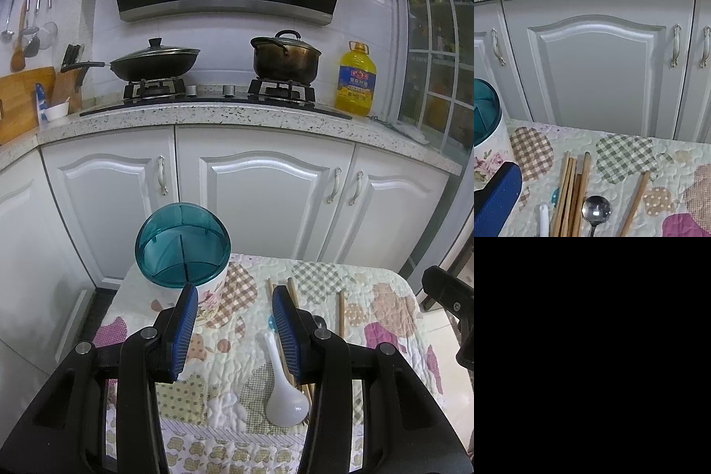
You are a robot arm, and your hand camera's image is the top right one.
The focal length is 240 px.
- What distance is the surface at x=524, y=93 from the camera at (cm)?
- About 69.4 cm.
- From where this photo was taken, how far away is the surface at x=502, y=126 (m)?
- The camera is 0.331 m from the surface at x=502, y=126.
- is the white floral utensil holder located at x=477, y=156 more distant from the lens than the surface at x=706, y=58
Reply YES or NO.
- NO
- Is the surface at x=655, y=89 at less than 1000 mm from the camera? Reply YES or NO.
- YES
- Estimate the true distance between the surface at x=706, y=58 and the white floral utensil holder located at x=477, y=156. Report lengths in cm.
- The distance is about 51.4 cm.
